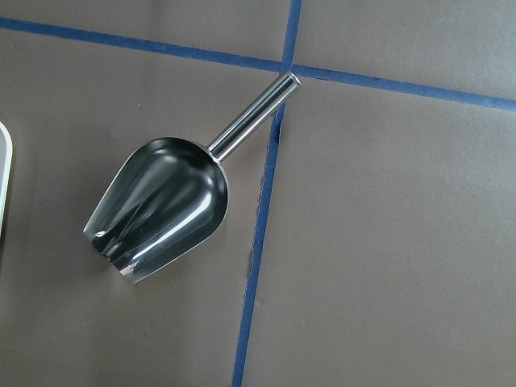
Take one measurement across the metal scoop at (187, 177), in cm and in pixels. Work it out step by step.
Physical size ≈ 23.5 cm
Endpoints: (107, 258), (292, 73)
Size in the image = √((292 − 107)² + (258 − 73)²) = 262 px
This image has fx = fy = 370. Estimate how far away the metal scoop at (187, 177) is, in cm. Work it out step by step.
Depth = focal length × physical size ÷ size in the image = 370 × 23.5 ÷ 262 = 33.2 cm
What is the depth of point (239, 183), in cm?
36.3
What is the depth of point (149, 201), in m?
0.329
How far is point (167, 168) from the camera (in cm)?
32.3
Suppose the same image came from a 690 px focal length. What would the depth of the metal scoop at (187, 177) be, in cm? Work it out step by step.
Depth = focal length × physical size ÷ size in the image = 690 × 23.5 ÷ 262 = 61.9 cm
